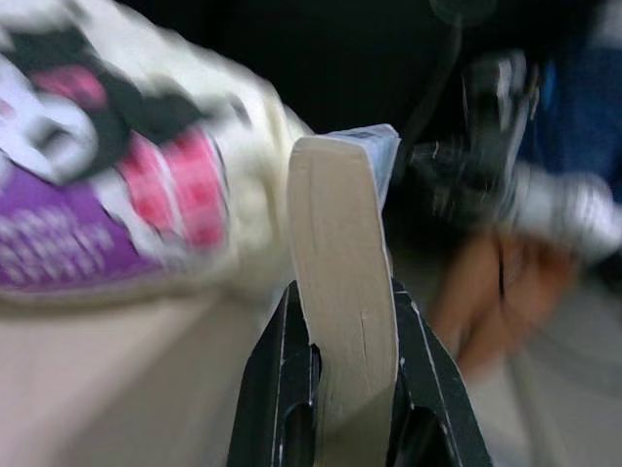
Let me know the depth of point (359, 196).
Approximately 2.6 in
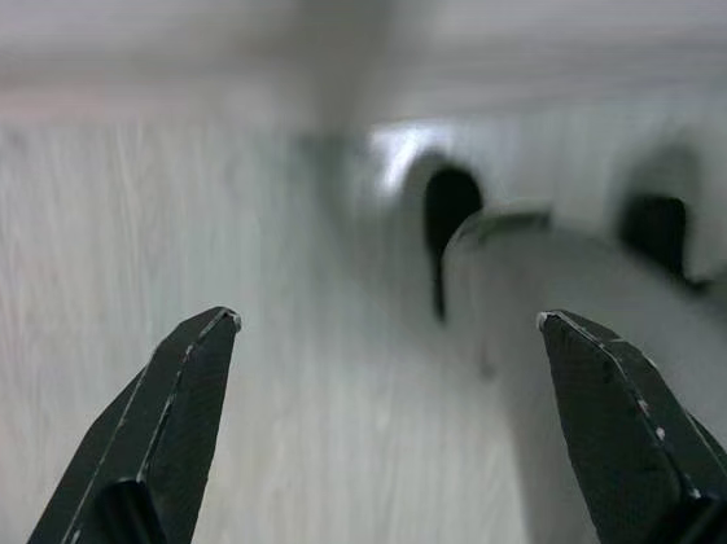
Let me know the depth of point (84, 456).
Approximately 2.8 in
